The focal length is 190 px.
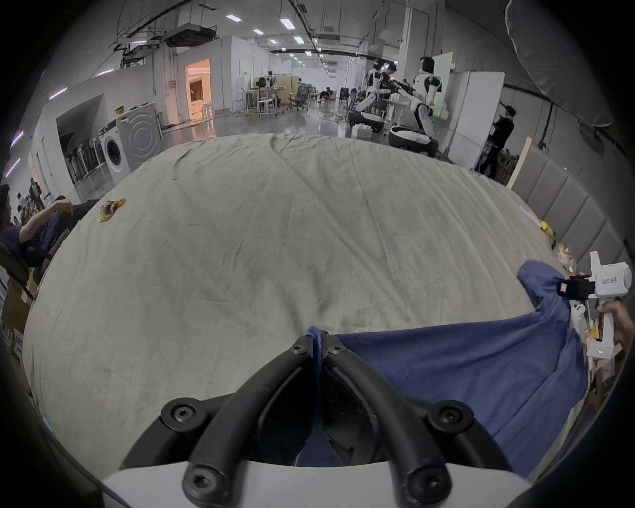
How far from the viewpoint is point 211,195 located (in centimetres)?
32.5

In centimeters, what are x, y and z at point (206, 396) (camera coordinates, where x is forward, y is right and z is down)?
(12.0, -10.2, 13.0)

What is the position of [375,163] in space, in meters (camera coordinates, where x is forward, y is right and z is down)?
(0.500, 0.170, -0.270)

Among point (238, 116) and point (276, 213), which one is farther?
point (238, 116)

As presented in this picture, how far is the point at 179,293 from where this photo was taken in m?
0.18

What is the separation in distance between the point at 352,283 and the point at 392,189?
0.952 ft

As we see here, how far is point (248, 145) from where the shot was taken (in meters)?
0.55

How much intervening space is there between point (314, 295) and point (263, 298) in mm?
56

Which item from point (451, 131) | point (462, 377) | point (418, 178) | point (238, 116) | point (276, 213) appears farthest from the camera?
point (238, 116)

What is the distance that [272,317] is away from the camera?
18.3 cm

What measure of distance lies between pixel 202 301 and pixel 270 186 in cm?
25.8

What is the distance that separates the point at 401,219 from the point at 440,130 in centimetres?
395.1

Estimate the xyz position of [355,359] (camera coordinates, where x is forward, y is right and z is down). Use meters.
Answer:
(0.079, 0.018, 0.049)

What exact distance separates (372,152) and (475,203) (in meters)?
0.38

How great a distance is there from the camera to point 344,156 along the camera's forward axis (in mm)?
511

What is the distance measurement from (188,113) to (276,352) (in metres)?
7.54

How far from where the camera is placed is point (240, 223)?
0.899 feet

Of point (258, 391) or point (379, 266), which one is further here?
point (379, 266)

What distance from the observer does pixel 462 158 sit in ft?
6.89

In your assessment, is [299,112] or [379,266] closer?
[379,266]

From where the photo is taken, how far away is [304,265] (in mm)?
231

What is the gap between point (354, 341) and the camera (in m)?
0.14

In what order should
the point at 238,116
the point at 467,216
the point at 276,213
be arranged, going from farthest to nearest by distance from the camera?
1. the point at 238,116
2. the point at 467,216
3. the point at 276,213
